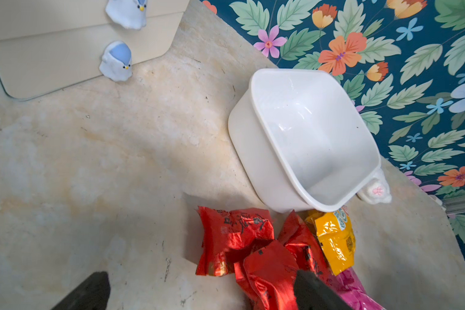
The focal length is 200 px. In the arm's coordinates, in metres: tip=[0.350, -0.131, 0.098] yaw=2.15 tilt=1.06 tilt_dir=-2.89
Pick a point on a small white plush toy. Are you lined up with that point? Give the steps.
Small white plush toy: pixel (127, 2)
Spot straight below the gripper: (153, 282)
Error right in the picture ~ -0.065 m
Error up in the picture ~ 0.158 m
Picture right, in the arm's axes = (cos(yaw), sin(yaw)) = (cos(2.15), sin(2.15)) = (-0.547, 0.837)
Picture up, in the arm's axes = (-sin(yaw), cos(yaw)) = (-0.837, -0.547)
Move = error right * picture right + error up * picture up = -0.065 * (-0.547, 0.837) + 0.158 * (-0.837, -0.547) = (-0.097, -0.141) m
New position = tip + move = (0.350, -0.131) + (-0.097, -0.141) = (0.253, -0.272) m
Distance to move = sqrt((-0.097)**2 + (-0.141)**2) = 0.171 m
Lined up (within 0.02 m)? 0.171 >= 0.02, so no
